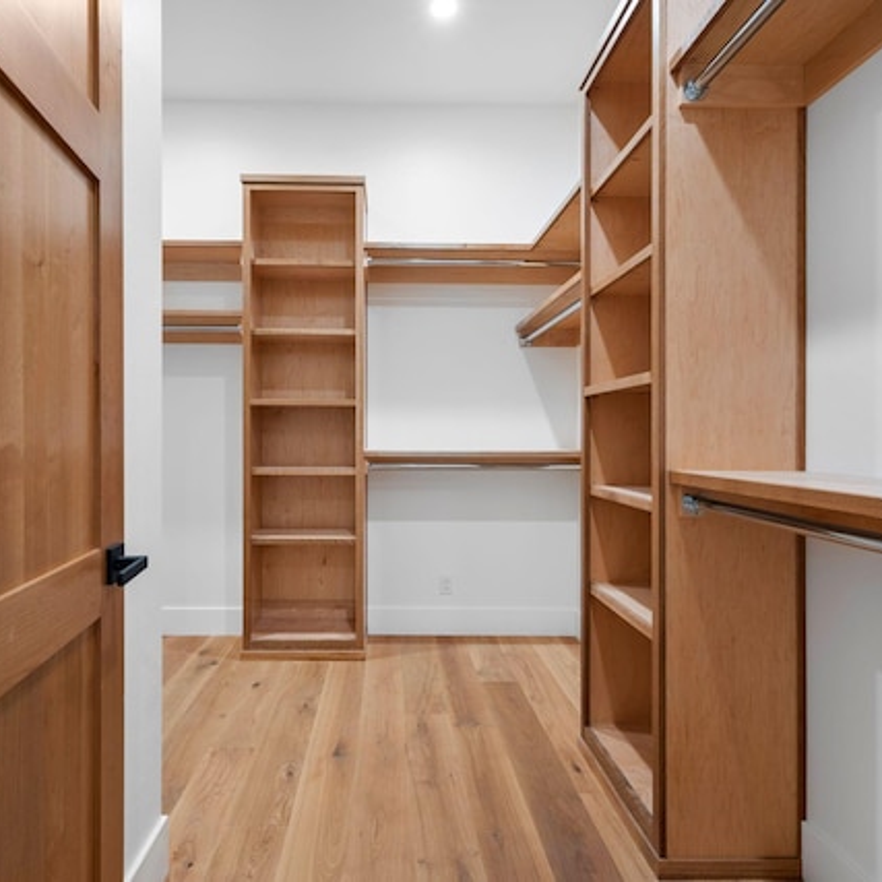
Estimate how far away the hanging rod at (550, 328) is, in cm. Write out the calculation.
Endpoints: (521, 346), (581, 304)
Real span: about 33.6 cm
Span in pixels = sqrt((581 - 521)^2 + (346 - 304)^2) = 73 px
Focal length: about 620 px
Distance = focal length * real span / span in pixels = 620 * 33.6 / 73 = 285.4 cm
